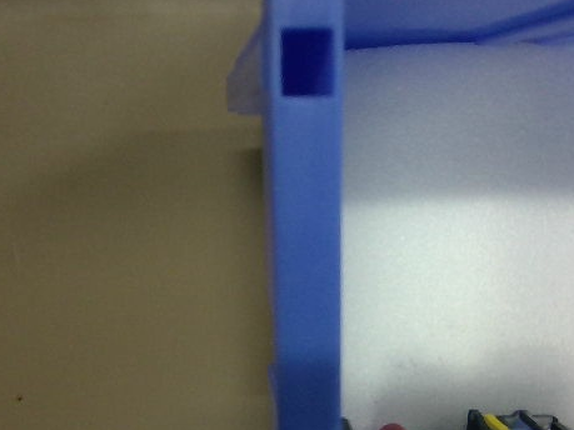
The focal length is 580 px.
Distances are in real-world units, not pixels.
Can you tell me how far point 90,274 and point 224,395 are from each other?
94mm

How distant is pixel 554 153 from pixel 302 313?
205 mm

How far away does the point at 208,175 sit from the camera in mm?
281

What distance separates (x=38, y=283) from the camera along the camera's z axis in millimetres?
279

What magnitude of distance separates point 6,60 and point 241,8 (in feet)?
0.36

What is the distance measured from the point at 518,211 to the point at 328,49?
0.20 metres

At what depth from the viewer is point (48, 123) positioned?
0.27 m

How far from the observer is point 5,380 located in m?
0.29

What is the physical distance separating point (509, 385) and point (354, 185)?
0.426 ft

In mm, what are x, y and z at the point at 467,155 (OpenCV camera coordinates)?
(80, -26, 262)

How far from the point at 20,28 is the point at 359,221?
0.18 meters

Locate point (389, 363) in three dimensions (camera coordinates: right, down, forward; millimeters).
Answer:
(50, 72, 279)

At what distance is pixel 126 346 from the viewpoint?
289 millimetres

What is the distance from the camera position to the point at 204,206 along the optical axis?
28.3 cm

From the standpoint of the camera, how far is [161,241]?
28.3 cm

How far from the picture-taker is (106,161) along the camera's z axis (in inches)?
10.83

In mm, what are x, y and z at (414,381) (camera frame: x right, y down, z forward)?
(63, 82, 282)

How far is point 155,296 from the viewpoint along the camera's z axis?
28.7 centimetres
